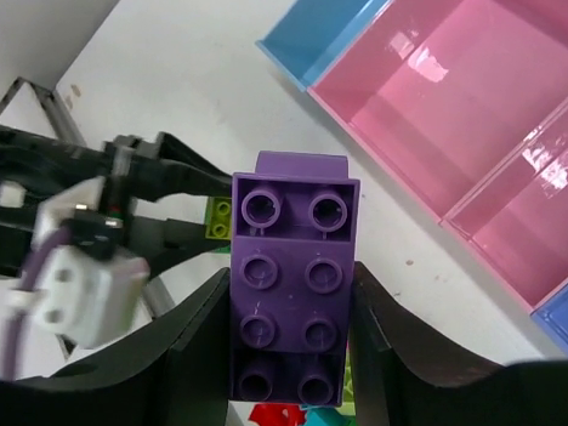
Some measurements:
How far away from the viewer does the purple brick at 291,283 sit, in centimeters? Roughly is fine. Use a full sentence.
From the lens, the purple brick at 291,283 is about 12 centimeters away.

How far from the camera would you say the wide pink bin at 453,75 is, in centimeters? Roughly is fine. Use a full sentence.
The distance from the camera to the wide pink bin at 453,75 is 38 centimeters.

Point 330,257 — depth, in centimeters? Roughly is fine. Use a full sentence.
The camera is separated from point 330,257 by 12 centimeters.

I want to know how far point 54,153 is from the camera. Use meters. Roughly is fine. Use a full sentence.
The distance between the lens and point 54,153 is 0.27 meters.

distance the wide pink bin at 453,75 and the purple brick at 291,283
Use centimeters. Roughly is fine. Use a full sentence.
The distance of the wide pink bin at 453,75 from the purple brick at 291,283 is about 32 centimeters.

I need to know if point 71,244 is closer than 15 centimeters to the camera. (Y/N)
N.

